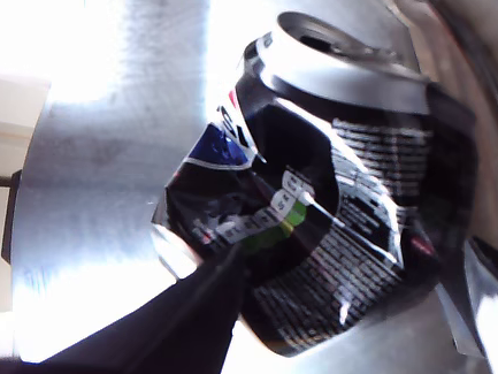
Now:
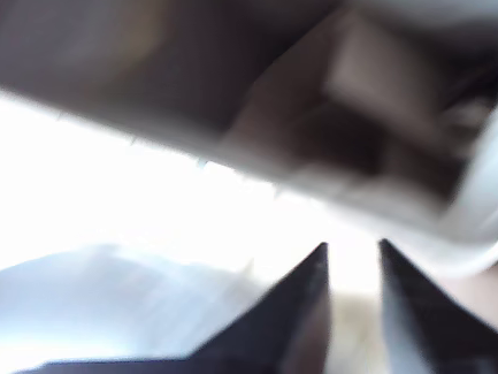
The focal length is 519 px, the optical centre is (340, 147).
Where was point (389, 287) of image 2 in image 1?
on the gripper
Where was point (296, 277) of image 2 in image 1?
on the gripper
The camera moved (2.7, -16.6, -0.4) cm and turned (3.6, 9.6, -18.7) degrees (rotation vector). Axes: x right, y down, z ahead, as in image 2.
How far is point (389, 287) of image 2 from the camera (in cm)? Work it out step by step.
Match in image 1: it moves with the camera, so can't triangulate
Estimated depth ≈ 10.6 cm
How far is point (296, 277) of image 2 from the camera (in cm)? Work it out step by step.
Match in image 1: it moves with the camera, so can't triangulate
Estimated depth ≈ 10.8 cm
